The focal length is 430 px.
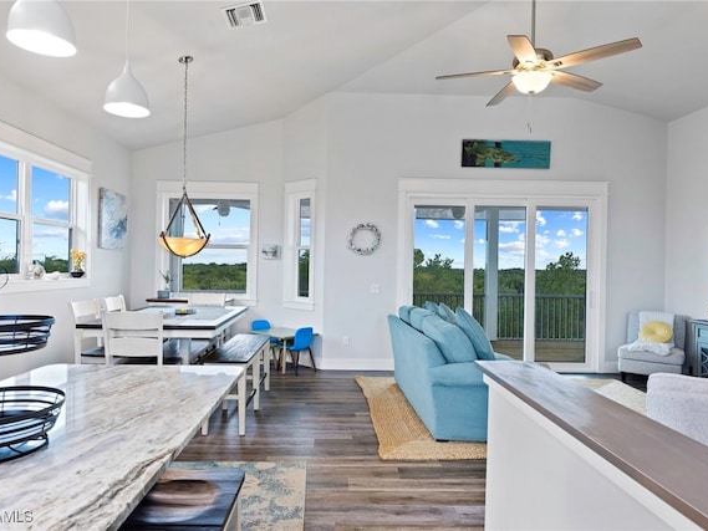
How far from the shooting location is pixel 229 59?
394cm

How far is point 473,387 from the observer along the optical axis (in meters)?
3.12

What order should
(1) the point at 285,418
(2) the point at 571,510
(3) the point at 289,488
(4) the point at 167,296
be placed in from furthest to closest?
(4) the point at 167,296
(1) the point at 285,418
(3) the point at 289,488
(2) the point at 571,510

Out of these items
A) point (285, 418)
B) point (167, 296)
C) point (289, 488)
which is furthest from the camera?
point (167, 296)

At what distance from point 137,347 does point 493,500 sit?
264 cm

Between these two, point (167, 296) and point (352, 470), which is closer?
point (352, 470)

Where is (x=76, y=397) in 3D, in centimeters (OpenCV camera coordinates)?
(-76, 36, 116)

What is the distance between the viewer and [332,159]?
5.31 m

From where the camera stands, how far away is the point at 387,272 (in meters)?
5.37

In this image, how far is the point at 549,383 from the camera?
4.46 feet

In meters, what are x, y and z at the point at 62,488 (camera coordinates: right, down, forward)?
(-0.49, 0.38, 0.71)

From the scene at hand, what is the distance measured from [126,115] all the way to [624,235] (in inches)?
224

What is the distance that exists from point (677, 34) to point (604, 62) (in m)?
0.70

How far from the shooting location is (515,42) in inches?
110

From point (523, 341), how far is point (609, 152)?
267 cm

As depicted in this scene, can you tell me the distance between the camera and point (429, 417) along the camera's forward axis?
10.7 ft

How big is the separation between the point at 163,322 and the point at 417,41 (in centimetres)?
371

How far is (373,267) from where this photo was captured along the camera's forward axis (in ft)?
17.6

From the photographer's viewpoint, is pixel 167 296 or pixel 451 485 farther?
pixel 167 296

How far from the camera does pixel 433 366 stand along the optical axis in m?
3.18

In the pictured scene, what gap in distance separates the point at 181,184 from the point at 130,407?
5312 mm

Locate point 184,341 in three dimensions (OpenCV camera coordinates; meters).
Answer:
(-1.42, 0.63, 3.54)

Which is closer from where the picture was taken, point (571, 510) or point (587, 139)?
point (571, 510)
